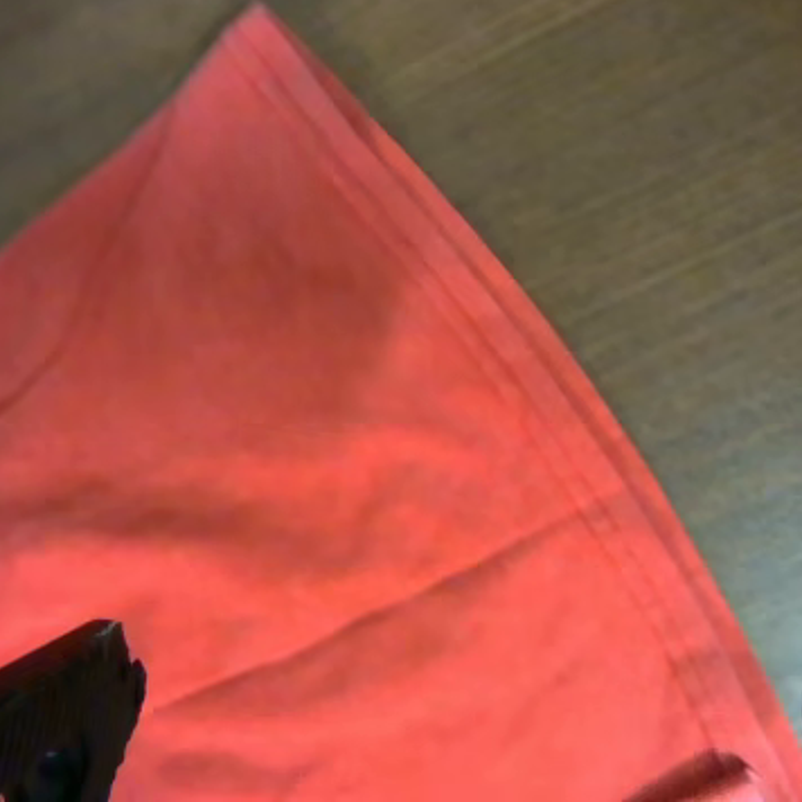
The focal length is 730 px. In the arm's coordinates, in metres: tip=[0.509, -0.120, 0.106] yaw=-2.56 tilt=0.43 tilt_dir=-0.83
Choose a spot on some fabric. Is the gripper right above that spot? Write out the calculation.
Fabric: pixel (239, 431)
Where the gripper would land: (501, 520)
Error right in the picture ~ -0.075 m
Error up in the picture ~ 0.024 m
Picture right, in the arm's axes = (cos(yaw), sin(yaw)) = (cos(-2.56), sin(-2.56)) = (-0.836, -0.549)
Picture up, in the arm's axes = (-sin(yaw), cos(yaw)) = (0.549, -0.836)
Move = error right * picture right + error up * picture up = -0.075 * (-0.836, -0.549) + 0.024 * (0.549, -0.836) = (0.076, 0.021) m
Target = tip + move = (0.509, -0.120) + (0.076, 0.021) = (0.585, -0.099) m
Distance to move = sqrt(0.076**2 + 0.021**2) = 0.079 m
Lined up (within 0.02 m)? 0.079 >= 0.02, so no
